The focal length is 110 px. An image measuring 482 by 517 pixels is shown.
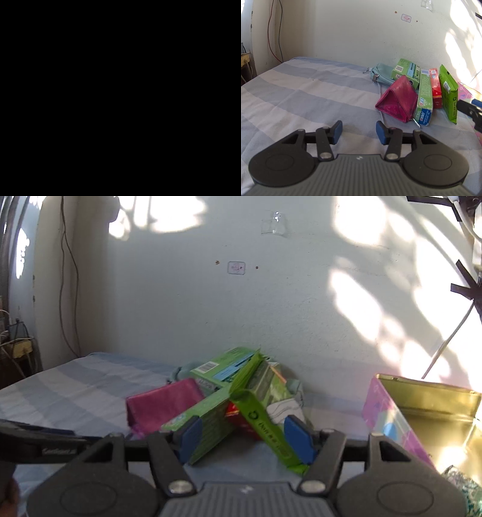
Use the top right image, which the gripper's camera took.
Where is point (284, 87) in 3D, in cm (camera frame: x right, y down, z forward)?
(-17.5, -2.3, 22.2)

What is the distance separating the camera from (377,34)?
33.4 centimetres

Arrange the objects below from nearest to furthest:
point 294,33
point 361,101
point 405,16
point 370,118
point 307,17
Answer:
point 370,118, point 361,101, point 405,16, point 307,17, point 294,33

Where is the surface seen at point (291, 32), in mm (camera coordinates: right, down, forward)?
(-294, -281, 364)

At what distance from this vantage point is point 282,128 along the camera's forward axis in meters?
0.14

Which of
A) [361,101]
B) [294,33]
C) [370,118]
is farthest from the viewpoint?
[294,33]

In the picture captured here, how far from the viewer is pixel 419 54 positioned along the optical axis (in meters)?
0.34

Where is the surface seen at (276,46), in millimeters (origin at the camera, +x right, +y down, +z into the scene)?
(-402, -245, 398)

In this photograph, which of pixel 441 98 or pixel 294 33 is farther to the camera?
pixel 294 33

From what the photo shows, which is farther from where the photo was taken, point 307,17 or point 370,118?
point 307,17

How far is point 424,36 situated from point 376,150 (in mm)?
384

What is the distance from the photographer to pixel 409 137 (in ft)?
0.30

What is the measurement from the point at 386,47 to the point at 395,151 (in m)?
0.36

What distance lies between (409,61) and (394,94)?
23.0cm

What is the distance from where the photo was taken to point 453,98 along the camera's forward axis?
168 mm

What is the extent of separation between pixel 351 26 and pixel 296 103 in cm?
30.8

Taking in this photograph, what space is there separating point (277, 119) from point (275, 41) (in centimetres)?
47.1

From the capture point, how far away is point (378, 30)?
326 millimetres

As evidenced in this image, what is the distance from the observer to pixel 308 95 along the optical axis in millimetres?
213

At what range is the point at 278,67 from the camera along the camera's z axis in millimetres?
304

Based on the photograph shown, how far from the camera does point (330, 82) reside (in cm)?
26.9

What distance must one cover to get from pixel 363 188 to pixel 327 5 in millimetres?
465

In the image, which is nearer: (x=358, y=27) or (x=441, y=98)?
(x=441, y=98)
